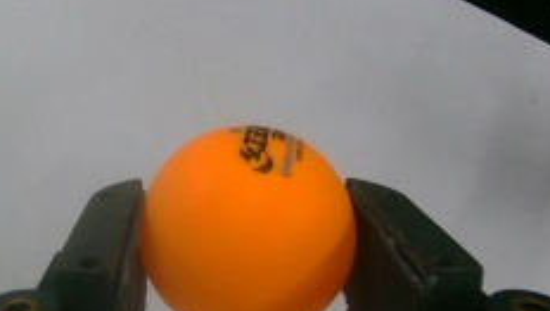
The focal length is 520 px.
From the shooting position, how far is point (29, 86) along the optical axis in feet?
0.733

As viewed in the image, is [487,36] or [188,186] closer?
[188,186]

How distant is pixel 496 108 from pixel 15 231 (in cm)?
28.7

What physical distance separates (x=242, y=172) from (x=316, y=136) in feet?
0.646

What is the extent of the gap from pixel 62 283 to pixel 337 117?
23.0cm

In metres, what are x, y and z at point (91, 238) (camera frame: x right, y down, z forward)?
(-0.028, 0.012, 0.074)

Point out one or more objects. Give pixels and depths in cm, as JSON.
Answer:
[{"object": "orange ball", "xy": [247, 231], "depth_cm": 7.0}]

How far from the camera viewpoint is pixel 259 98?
0.272 metres

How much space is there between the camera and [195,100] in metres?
0.255

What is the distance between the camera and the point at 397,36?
36.0 centimetres

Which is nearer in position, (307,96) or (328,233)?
(328,233)

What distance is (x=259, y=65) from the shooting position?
0.291 m

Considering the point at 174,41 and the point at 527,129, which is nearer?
the point at 174,41

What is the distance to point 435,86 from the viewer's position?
0.335 metres

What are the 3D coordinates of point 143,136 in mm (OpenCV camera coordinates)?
(-60, -9, 227)

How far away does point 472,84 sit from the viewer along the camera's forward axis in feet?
1.149

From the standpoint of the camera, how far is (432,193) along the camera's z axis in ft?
0.882

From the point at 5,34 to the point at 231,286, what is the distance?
0.226 m
